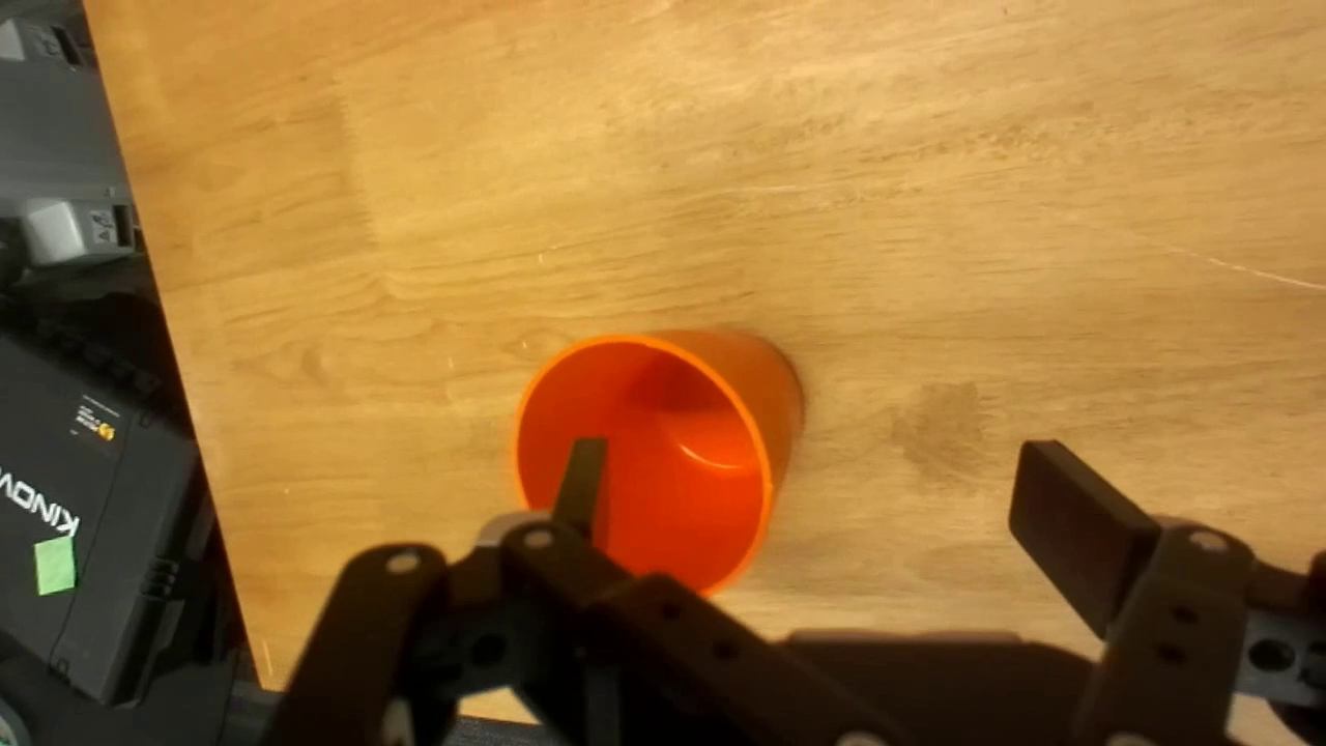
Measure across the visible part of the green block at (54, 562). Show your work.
True size ≈ 7.8 cm
Endpoints: (53, 539), (57, 591)
Apparent size = √((57 - 53)² + (591 - 539)²) = 52 px
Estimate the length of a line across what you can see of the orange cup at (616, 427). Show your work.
True size ≈ 7.5 cm
Endpoints: (524, 395), (779, 484)
Apparent size = √((779 - 524)² + (484 - 395)²) = 270 px
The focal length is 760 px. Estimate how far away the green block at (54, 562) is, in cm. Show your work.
Distance = focal length · true size / apparent size = 760 · 7.8 / 52 = 114.0 cm
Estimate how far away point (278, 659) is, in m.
0.41
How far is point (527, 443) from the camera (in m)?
0.22
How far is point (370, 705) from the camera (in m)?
0.08
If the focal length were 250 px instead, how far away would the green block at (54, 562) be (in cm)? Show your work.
Distance = focal length · true size / apparent size = 250 · 7.8 / 52 = 37.5 cm
